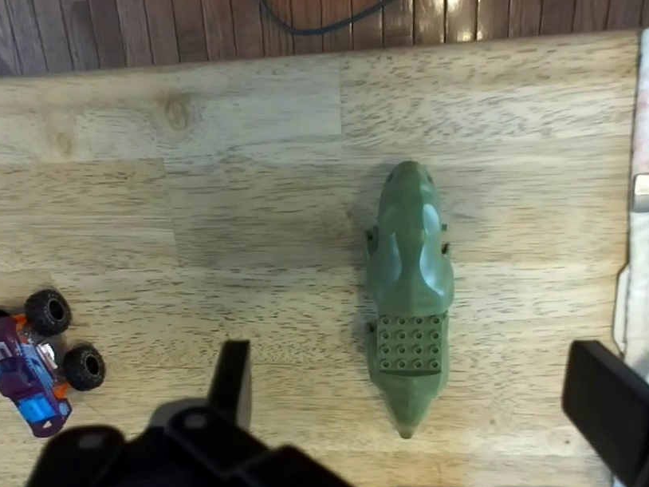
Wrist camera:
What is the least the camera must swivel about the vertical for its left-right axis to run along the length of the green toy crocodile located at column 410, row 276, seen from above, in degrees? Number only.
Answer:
88
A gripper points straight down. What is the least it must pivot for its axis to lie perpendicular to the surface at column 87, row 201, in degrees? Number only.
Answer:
0
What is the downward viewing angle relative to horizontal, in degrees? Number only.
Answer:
71
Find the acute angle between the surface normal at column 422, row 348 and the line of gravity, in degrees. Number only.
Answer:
3
